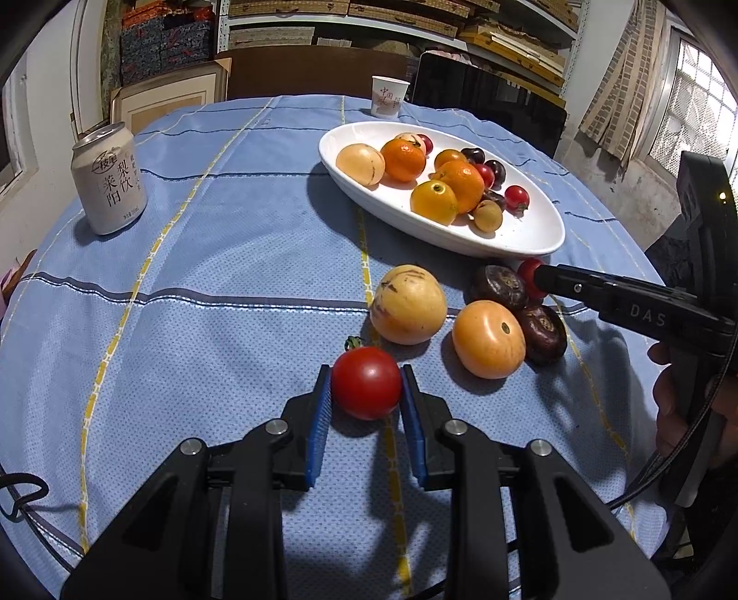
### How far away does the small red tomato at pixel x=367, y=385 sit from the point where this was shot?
0.106 m

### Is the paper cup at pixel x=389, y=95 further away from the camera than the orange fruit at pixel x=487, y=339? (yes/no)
yes

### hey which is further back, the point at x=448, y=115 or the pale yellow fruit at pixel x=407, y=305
the point at x=448, y=115

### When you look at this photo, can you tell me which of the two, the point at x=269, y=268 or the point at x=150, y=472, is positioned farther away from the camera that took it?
the point at x=269, y=268

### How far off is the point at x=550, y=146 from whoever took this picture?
1.290 m

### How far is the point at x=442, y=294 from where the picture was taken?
0.140 m

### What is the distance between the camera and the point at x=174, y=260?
0.164 m

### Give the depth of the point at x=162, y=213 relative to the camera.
0.194 m

